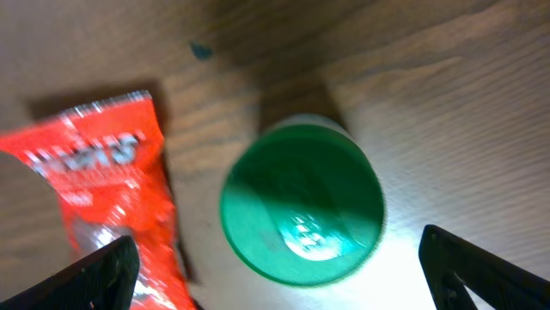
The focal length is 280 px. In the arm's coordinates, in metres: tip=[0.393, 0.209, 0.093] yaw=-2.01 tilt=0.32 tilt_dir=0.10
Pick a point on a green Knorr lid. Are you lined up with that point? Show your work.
Green Knorr lid: pixel (302, 199)
Where the gripper would land: (276, 242)
Error right in the image ≈ 0.009 m
Error up in the image ≈ 0.018 m
Image right, in the arm's axes = (cos(yaw), sin(yaw)) = (cos(-2.01), sin(-2.01)) = (-0.425, -0.905)
Image up, in the arm's axes = (-sin(yaw), cos(yaw)) = (0.905, -0.425)
Move = error right · image right + error up · image up = 0.009 · (-0.425, -0.905) + 0.018 · (0.905, -0.425) = (0.012, -0.016) m
Goal = tip + move = (0.393, 0.209) + (0.012, -0.016) = (0.405, 0.193) m
Distance to move = √(0.012² + (-0.016)²) = 0.02000 m
Lined up (within 0.02 m)? 0.02000 ≥ 0.02, so no
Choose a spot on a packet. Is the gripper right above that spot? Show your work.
Packet: pixel (92, 149)
Where the gripper would land: (276, 242)
Error right in the image ≈ -0.132 m
Error up in the image ≈ 0.023 m
Image right, in the arm's axes = (cos(yaw), sin(yaw)) = (cos(-2.01), sin(-2.01)) = (-0.425, -0.905)
Image up, in the arm's axes = (-sin(yaw), cos(yaw)) = (0.905, -0.425)
Move = error right · image right + error up · image up = -0.132 · (-0.425, -0.905) + 0.023 · (0.905, -0.425) = (0.077, 0.110) m
Goal = tip + move = (0.393, 0.209) + (0.077, 0.110) = (0.470, 0.319) m
Distance to move = √(0.077² + 0.110²) = 0.134 m
Lined up (within 0.02 m)? 0.134 ≥ 0.02, so no
